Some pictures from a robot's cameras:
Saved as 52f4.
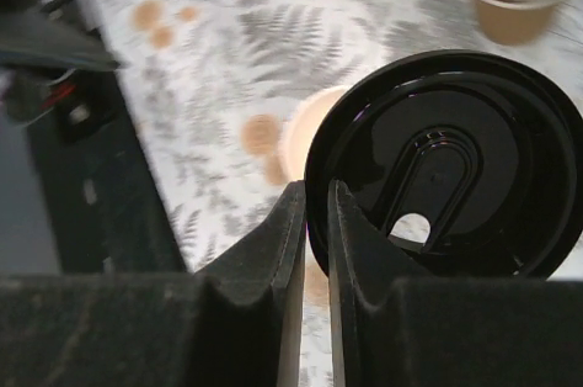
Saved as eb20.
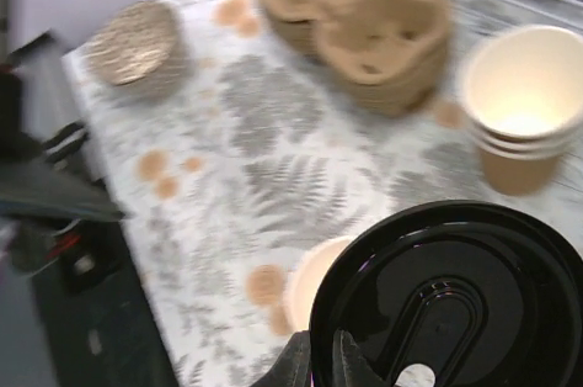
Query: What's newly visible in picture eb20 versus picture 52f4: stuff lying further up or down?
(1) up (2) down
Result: 1
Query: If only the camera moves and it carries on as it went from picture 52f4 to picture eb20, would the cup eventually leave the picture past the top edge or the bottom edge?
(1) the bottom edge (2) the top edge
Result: 1
